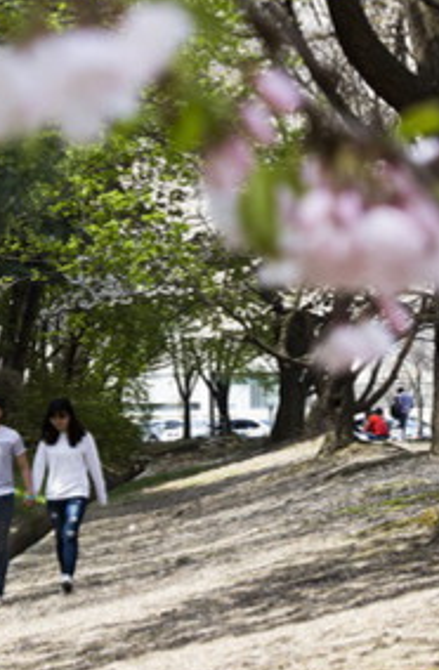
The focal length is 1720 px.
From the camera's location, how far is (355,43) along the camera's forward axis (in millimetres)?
10007

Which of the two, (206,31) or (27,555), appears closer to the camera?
(206,31)

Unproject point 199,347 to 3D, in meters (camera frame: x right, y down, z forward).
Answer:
(-0.52, 0.33, 44.55)

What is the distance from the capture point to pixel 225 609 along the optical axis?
12.3m

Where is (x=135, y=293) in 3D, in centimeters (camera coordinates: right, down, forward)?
(-125, -62, 2580)

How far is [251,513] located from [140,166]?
190 inches

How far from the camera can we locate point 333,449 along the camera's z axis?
26352 millimetres

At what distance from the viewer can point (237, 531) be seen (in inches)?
742

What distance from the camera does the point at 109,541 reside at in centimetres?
2117

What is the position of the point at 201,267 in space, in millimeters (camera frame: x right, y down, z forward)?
(-249, -949, 24312)

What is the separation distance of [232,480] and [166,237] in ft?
21.7

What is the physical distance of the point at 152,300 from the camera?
1067 inches

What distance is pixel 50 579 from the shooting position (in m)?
16.7

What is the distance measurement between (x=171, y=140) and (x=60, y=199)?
20.9 meters

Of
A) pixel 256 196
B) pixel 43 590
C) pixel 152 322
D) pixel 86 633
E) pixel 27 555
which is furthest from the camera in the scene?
pixel 152 322

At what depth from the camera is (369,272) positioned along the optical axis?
41.1 inches

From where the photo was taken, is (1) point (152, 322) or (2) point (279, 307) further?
(1) point (152, 322)

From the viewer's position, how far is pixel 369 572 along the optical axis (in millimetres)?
12719

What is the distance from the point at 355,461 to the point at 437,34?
39.5 ft

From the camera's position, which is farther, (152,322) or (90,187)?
(152,322)

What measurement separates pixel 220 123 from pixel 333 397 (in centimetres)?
2559

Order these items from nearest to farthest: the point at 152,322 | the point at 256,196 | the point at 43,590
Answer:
the point at 256,196, the point at 43,590, the point at 152,322

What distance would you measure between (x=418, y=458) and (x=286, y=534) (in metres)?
5.89
